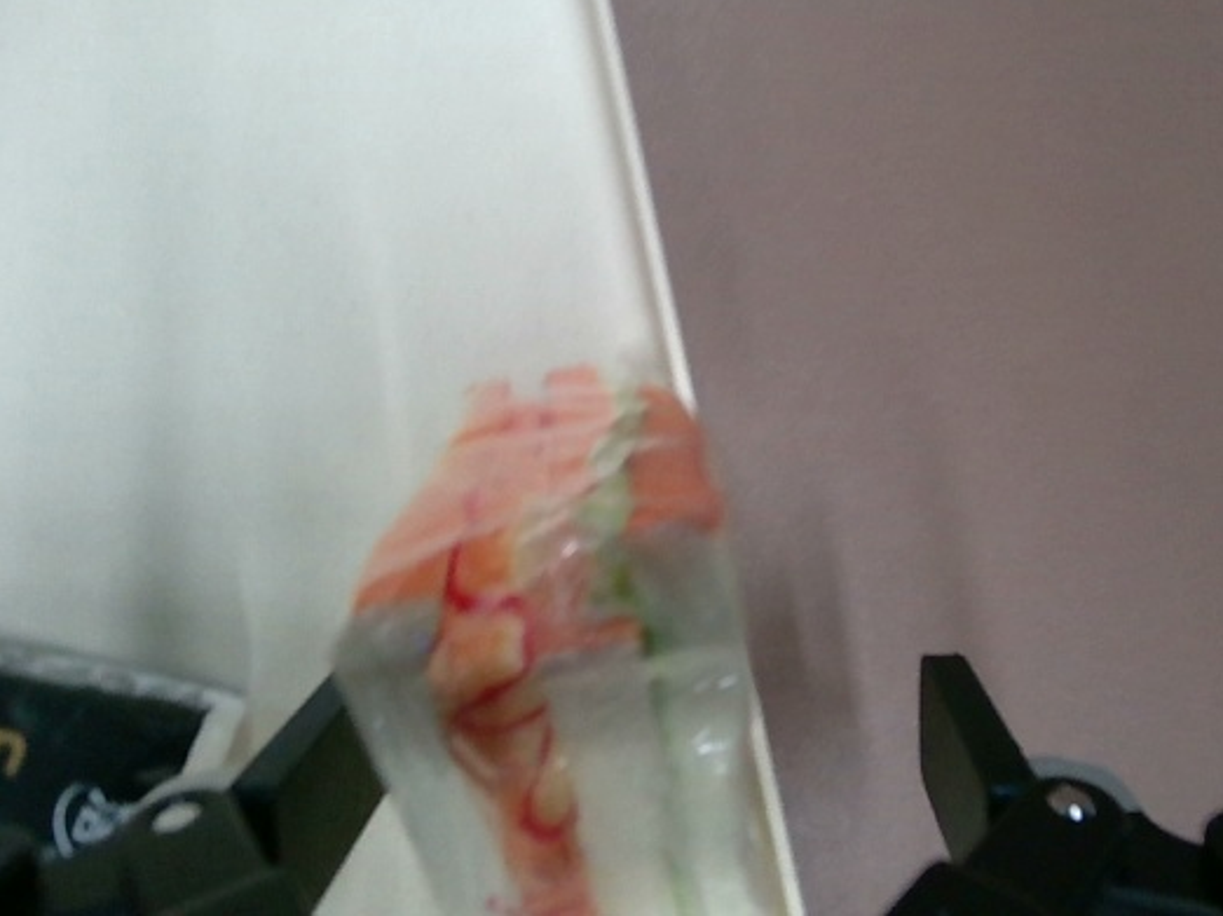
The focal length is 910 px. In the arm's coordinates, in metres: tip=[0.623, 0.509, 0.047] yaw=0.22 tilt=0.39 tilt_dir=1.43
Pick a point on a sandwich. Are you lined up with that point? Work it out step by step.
Sandwich: at (575, 638)
Going straight down, the gripper lands at: (663, 664)
Error right in the picture: about -0.015 m
Error up in the picture: about 0.006 m
Picture right, in the arm's axes = (cos(yaw), sin(yaw)) = (cos(0.22), sin(0.22)) = (0.976, 0.218)
Picture up, in the arm's axes = (-sin(yaw), cos(yaw)) = (-0.218, 0.976)
Move = error right * picture right + error up * picture up = -0.015 * (0.976, 0.218) + 0.006 * (-0.218, 0.976) = (-0.016, 0.003) m
Goal = tip + move = (0.623, 0.509) + (-0.016, 0.003) = (0.607, 0.512) m
Distance to move = sqrt((-0.016)^2 + 0.003^2) = 0.016 m
Lined up (within 0.02 m)? 0.016 < 0.02, so yes
